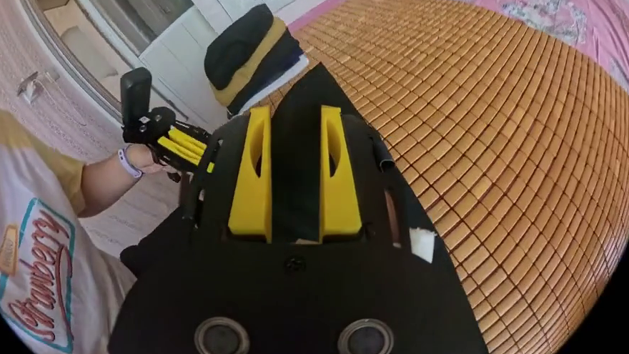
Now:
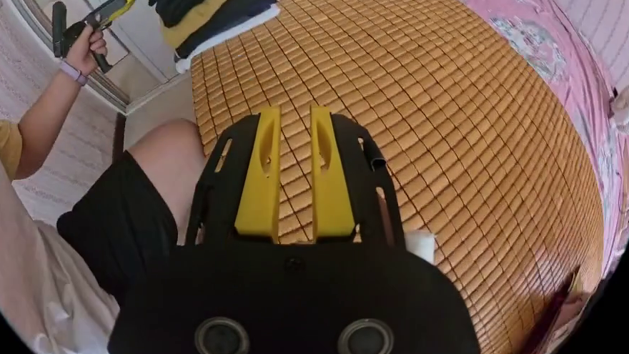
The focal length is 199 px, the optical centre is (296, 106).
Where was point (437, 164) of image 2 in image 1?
[475, 166]
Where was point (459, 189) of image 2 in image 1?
[504, 187]
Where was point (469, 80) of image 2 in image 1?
[492, 74]
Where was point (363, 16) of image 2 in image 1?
[381, 46]
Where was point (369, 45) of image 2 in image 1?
[390, 71]
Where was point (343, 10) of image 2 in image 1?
[363, 46]
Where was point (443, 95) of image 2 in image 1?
[469, 97]
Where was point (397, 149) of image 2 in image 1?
[432, 160]
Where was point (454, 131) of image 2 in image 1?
[488, 129]
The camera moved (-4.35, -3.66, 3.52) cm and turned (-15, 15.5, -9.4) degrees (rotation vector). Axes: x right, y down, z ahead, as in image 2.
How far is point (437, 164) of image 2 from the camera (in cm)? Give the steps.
In image 1: (475, 166)
Lens distortion: too large to triangulate
Depth: about 27.7 cm
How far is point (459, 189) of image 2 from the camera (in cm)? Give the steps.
In image 1: (504, 187)
Lens distortion: too large to triangulate
Depth: about 24.8 cm
